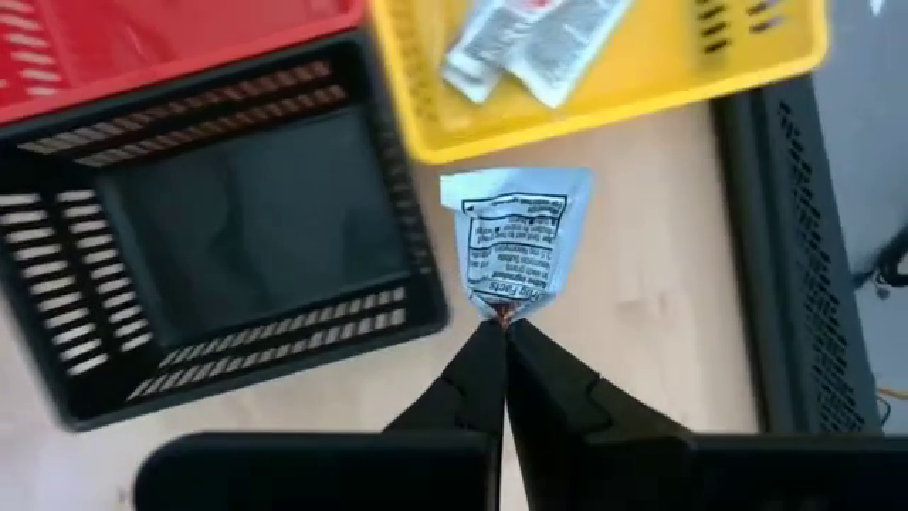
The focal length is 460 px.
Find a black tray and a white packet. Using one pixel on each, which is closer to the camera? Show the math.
Black tray: pixel (257, 356), depth ≈ 18.3 cm
White packet: pixel (510, 251), depth ≈ 10.1 cm
Compare the depths: 10.1 < 18.3
Closer to the camera: white packet
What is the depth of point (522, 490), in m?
0.24
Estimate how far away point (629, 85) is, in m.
0.21
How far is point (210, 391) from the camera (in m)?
0.17
